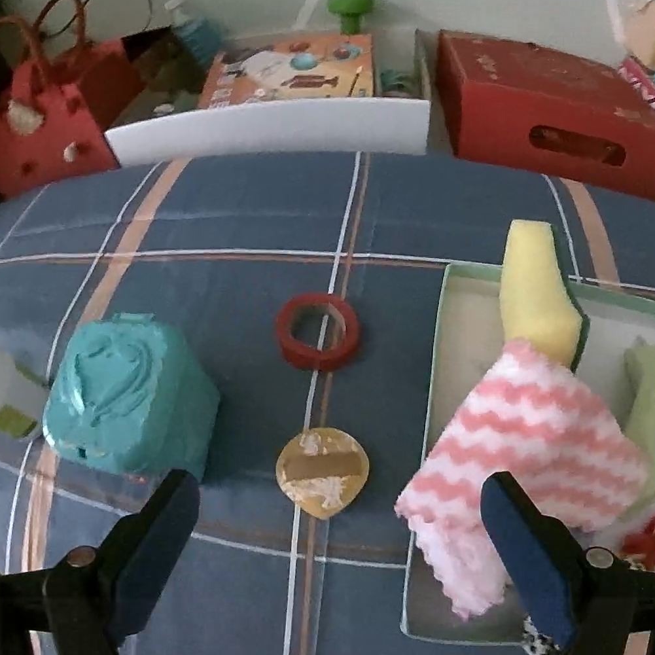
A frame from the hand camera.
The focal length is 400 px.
(1) Would cropping away the left half of this picture keep the part of the pink-and-white zigzag cloth at <518, 438> in view?
Solution: Yes.
(2) A puck slides from the pale green tray at <460, 273> horizontally toward the left border of the image. Will it go over the image's central vertical line?
Solution: Yes.
